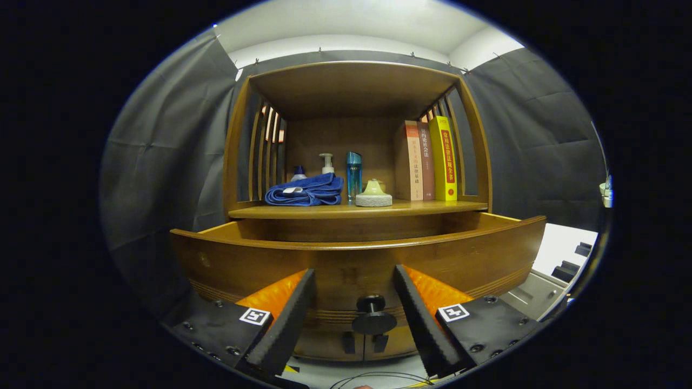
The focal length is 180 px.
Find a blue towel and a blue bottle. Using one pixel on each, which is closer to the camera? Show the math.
Blue towel: at (323, 187), depth ≈ 45.5 cm
Blue bottle: at (354, 168), depth ≈ 64.5 cm
Compare the depths: 45.5 < 64.5
Closer to the camera: blue towel
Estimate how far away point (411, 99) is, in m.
0.51
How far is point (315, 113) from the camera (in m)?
0.62
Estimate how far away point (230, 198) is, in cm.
32.6
